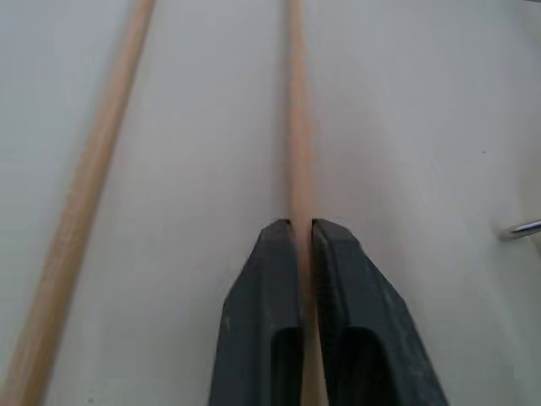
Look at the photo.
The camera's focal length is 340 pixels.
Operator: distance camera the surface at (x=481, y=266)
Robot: About 0.105 m
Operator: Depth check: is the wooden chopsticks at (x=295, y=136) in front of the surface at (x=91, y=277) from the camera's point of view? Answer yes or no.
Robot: No
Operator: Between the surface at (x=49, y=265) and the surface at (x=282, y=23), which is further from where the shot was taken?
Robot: The surface at (x=282, y=23)
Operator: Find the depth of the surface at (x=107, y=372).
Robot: About 0.083 m
